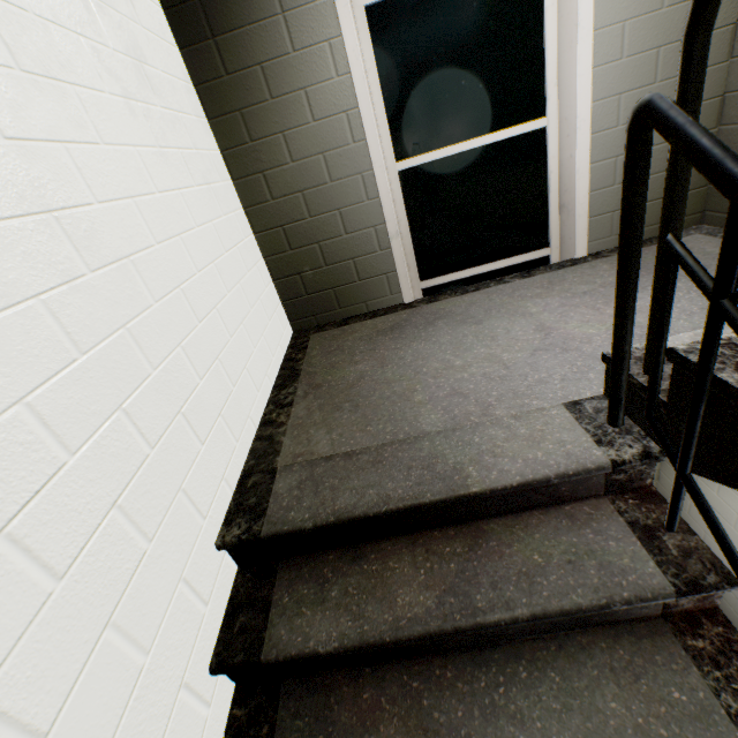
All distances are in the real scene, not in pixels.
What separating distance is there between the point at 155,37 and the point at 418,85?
1.44 meters

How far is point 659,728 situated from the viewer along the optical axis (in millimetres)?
899

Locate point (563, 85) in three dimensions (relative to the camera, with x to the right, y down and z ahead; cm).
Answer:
(118, -172, 224)

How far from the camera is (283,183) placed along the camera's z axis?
2.37 meters

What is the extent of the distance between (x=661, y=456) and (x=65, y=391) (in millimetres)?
1660

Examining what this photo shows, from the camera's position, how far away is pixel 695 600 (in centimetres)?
105

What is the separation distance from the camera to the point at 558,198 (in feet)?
8.54

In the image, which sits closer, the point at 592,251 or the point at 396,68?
the point at 396,68

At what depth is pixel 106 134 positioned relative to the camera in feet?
4.14

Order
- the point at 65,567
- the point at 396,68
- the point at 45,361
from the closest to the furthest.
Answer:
1. the point at 65,567
2. the point at 45,361
3. the point at 396,68

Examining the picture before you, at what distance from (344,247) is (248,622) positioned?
2175 mm

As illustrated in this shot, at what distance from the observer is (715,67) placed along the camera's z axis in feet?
7.00

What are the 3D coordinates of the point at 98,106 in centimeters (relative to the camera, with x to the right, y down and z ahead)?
(-92, -89, 125)

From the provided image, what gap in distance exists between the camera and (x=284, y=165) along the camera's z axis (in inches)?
91.3

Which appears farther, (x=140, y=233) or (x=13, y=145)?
(x=140, y=233)

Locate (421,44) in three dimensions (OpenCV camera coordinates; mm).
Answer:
(312, -1928, 2191)

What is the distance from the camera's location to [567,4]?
2.03 meters

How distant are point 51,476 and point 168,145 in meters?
1.53

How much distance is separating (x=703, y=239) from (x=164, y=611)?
3353 mm

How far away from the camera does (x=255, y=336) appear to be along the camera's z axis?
212 cm

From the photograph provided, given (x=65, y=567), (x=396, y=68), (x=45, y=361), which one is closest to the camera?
(x=65, y=567)

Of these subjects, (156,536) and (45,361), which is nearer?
(45,361)

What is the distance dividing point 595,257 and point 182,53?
2.82 m
